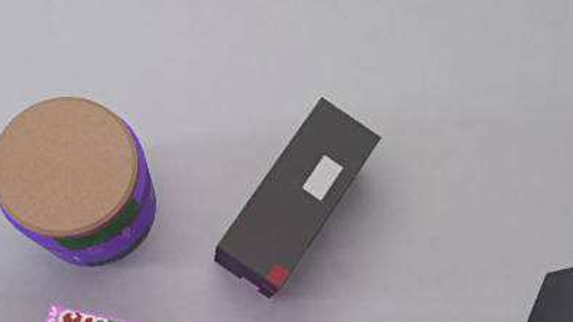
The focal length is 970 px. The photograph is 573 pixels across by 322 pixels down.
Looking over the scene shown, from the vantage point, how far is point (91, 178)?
16.21 inches

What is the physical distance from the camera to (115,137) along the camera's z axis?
41.6 centimetres

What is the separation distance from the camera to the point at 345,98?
0.56 metres

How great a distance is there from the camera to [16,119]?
414 millimetres

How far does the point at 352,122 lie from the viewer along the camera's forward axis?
477 mm

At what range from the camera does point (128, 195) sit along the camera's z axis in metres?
0.41

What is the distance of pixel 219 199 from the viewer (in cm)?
54.3

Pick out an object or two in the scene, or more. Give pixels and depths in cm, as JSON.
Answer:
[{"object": "jar", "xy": [74, 181], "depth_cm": 41.1}]
